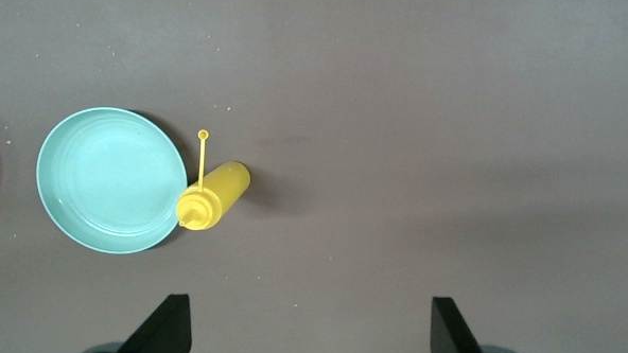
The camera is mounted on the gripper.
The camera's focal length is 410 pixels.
Do we move right or left to line up with the yellow squeeze bottle? -> left
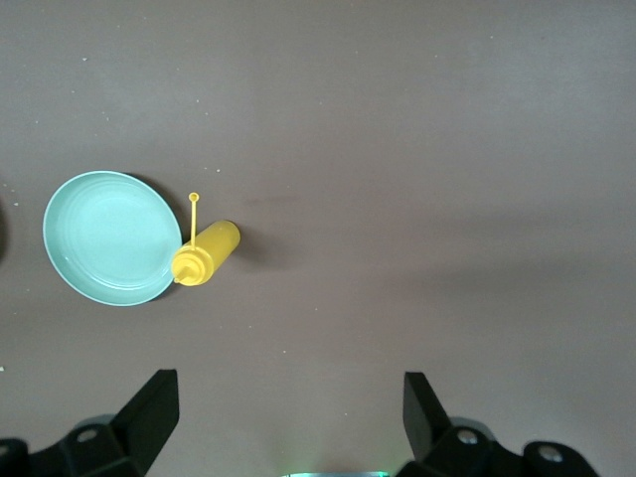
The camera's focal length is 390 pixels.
Do we move right or left to line up with the yellow squeeze bottle? -> left
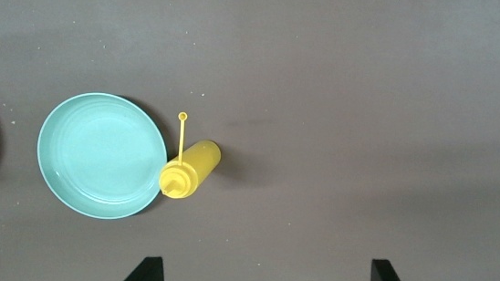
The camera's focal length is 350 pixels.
Do we move right or left to line up with the yellow squeeze bottle? -> left
